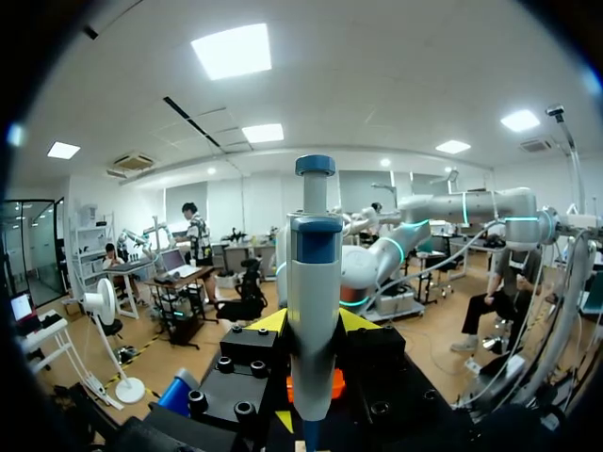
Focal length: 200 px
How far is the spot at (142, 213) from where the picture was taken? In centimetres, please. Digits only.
405.4
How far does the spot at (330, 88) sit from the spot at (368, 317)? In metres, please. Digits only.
2.590
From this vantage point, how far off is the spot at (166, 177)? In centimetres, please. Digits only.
373.1
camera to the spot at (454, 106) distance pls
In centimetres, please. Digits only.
168.6
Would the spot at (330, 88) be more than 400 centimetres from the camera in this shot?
No
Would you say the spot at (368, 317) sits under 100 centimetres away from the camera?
No
